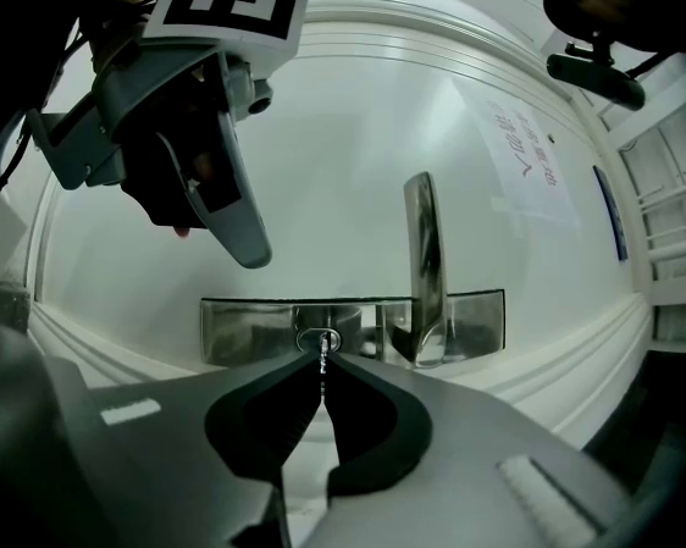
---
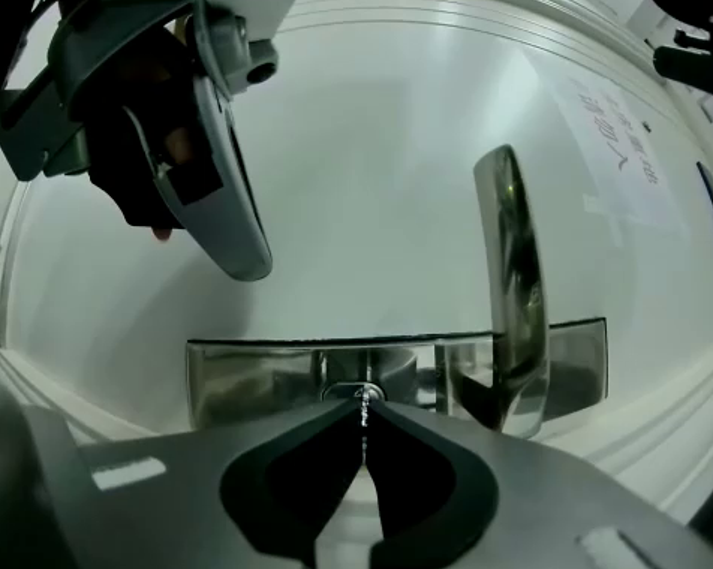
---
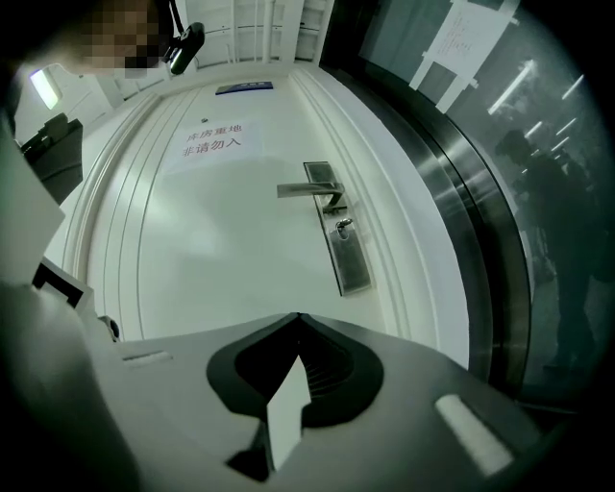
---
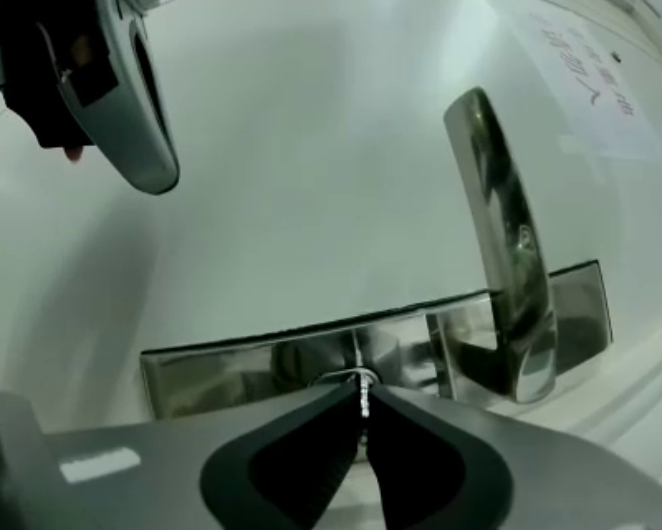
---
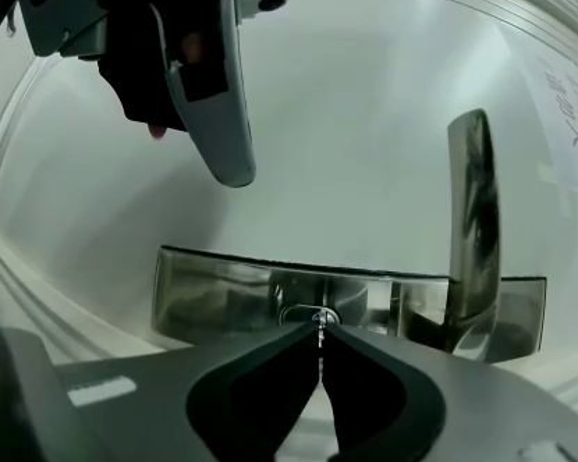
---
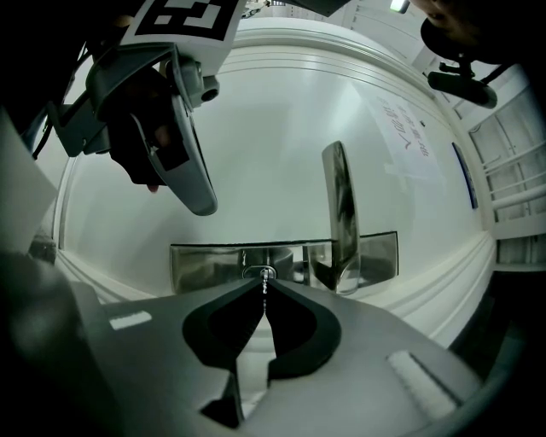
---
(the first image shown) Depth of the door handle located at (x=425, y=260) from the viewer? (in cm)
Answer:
11.3 cm
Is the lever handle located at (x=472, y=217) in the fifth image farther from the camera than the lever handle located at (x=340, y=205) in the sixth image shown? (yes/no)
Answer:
no
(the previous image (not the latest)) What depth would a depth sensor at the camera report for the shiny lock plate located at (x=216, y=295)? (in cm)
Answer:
15.4 cm
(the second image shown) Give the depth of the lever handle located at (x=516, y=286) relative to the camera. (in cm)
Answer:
7.8 cm
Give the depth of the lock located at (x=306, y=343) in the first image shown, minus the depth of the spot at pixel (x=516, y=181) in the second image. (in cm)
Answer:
8.1 cm
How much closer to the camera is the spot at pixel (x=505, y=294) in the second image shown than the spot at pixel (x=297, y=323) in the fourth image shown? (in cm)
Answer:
6.3 cm
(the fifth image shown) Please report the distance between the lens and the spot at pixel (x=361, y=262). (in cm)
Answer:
14.1 cm
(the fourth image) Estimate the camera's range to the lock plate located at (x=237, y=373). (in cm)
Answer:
13.8 cm
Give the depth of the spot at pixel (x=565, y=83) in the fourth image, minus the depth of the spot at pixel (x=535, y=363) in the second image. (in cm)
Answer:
9.4 cm
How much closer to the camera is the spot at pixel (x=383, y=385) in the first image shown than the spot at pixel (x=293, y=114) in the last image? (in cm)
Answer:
12.5 cm
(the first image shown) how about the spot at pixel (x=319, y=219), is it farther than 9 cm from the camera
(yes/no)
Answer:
yes
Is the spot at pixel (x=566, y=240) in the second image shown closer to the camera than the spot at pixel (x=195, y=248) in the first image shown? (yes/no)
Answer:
yes
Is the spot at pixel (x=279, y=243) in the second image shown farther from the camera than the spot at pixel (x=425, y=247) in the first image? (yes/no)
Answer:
yes
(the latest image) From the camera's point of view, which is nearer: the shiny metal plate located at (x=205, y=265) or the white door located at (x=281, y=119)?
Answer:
the shiny metal plate
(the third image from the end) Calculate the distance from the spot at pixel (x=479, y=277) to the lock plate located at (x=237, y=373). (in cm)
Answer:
15.8 cm
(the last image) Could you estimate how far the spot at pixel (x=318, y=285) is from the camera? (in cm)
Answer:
13.1 cm
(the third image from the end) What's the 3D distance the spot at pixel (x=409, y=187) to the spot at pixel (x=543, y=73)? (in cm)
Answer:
22.7 cm
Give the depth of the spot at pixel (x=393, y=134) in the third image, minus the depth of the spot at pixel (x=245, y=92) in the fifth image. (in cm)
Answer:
26.8 cm
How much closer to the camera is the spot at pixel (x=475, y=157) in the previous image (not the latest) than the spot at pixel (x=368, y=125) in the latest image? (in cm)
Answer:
11.8 cm
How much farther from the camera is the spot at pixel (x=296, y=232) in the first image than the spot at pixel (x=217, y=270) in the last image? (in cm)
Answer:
3.3 cm
